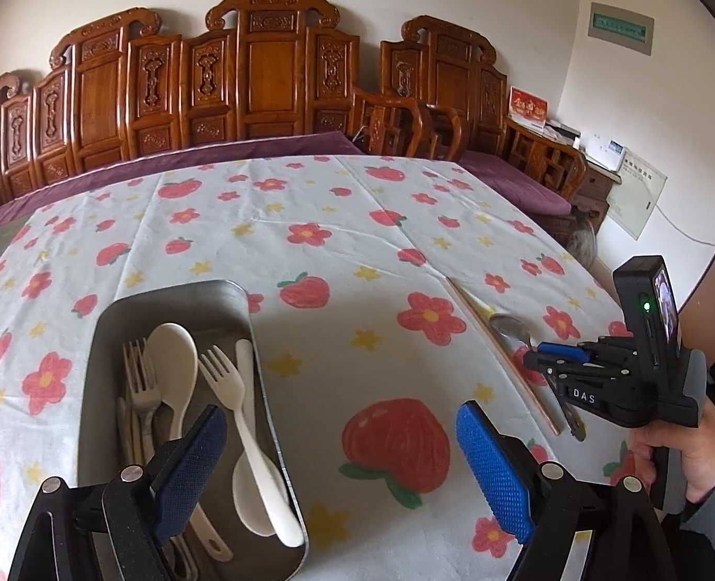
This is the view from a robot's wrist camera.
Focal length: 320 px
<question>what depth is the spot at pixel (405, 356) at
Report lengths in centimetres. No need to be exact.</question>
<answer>Around 27cm.</answer>
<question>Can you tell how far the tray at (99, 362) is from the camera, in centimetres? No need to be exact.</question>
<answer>I'd say 17cm.</answer>
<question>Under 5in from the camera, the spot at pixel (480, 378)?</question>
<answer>no</answer>
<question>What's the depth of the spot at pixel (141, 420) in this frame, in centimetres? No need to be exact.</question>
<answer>The spot at pixel (141, 420) sits about 18cm away.</answer>
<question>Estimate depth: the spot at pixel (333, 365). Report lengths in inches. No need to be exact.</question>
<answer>Around 10in.</answer>
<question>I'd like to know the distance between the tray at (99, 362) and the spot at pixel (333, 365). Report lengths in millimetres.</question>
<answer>That's roughly 183mm.</answer>
